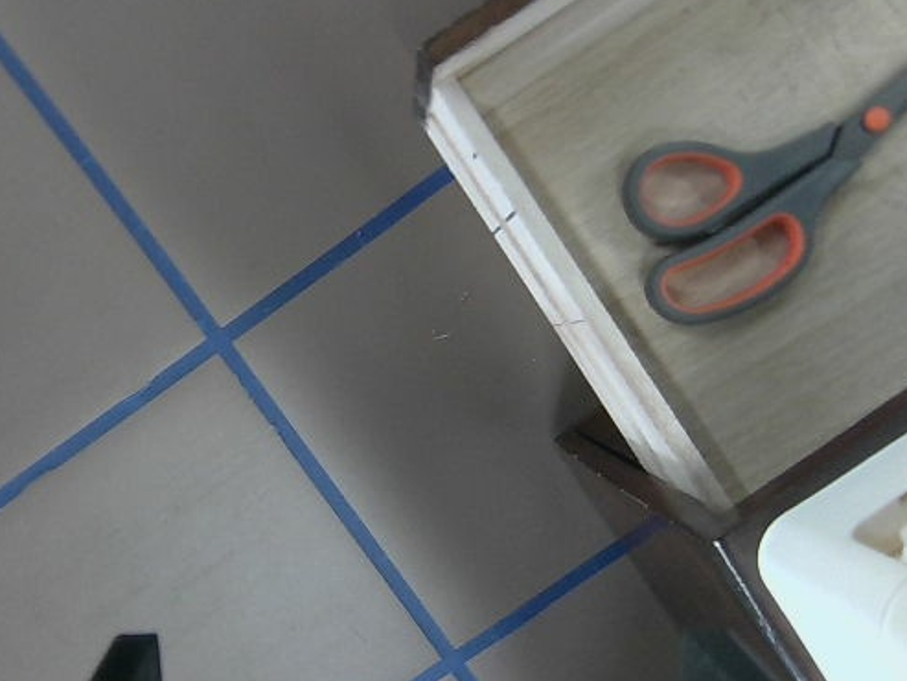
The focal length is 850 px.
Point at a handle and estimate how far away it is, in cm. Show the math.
Location: (742, 265)
Edges: (745, 220), (784, 286)
Size in pixels = √((784 − 745)² + (286 − 220)²) = 77 px
Actual size ≈ 3.2 cm
Depth = focal length × actual size ÷ size in pixels = 850 × 3.2 ÷ 77 = 35.3 cm
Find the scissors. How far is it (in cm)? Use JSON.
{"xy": [746, 208], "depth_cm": 35.8}
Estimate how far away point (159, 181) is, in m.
0.476
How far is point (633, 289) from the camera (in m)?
0.369
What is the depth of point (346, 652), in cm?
50.7
